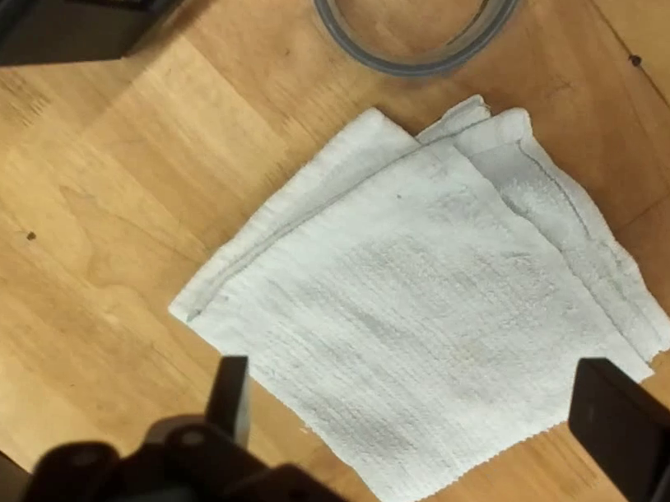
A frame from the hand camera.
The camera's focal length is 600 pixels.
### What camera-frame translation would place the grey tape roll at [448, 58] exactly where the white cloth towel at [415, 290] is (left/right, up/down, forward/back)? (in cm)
Left by 0.1 cm, down by 10.6 cm and forward by 7.2 cm

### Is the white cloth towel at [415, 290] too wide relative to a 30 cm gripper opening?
No

